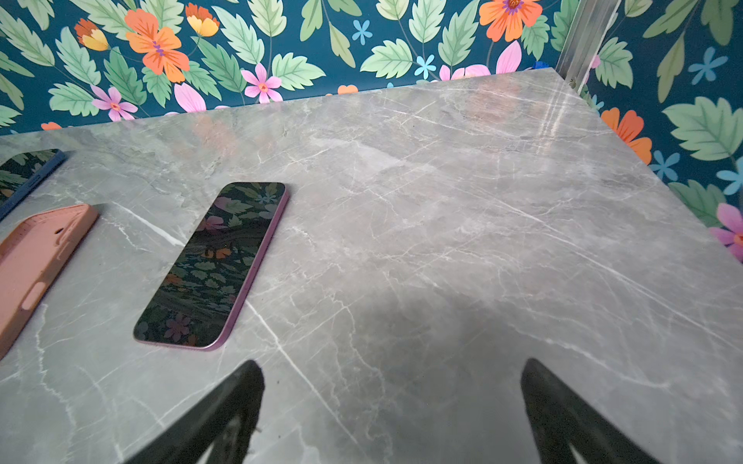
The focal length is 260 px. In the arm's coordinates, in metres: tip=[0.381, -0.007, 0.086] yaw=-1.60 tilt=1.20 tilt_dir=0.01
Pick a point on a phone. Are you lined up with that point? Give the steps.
Phone: at (189, 316)
Spot straight below the gripper: (399, 409)
Gap right in the picture ≈ -0.151 m
Gap up in the picture ≈ 0.055 m
Picture right, in the arm's axes = (cos(yaw), sin(yaw)) = (cos(-1.60), sin(-1.60)) = (-0.029, -1.000)
Picture up, in the arm's axes = (-sin(yaw), cos(yaw)) = (1.000, -0.029)
Move = gap right × picture right + gap up × picture up = -0.151 × (-0.029, -1.000) + 0.055 × (1.000, -0.029) = (0.059, 0.149) m
Goal = tip + move = (0.381, -0.007) + (0.059, 0.149) = (0.440, 0.142) m
Distance to move = √(0.059² + 0.149²) = 0.160 m
Lined up (within 0.02 m)? 0.160 ≥ 0.02, so no
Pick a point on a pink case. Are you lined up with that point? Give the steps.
Pink case: at (220, 340)
Spot straight below the gripper: (399, 409)
Gap right in the picture ≈ -0.122 m
Gap up in the picture ≈ 0.038 m
Picture right, in the arm's axes = (cos(yaw), sin(yaw)) = (cos(-1.60), sin(-1.60)) = (-0.029, -1.000)
Picture up, in the arm's axes = (-sin(yaw), cos(yaw)) = (1.000, -0.029)
Move = gap right × picture right + gap up × picture up = -0.122 × (-0.029, -1.000) + 0.038 × (1.000, -0.029) = (0.042, 0.121) m
Goal = tip + move = (0.381, -0.007) + (0.042, 0.121) = (0.423, 0.114) m
Distance to move = √(0.042² + 0.121²) = 0.128 m
Lined up (within 0.02 m)? 0.128 ≥ 0.02, so no
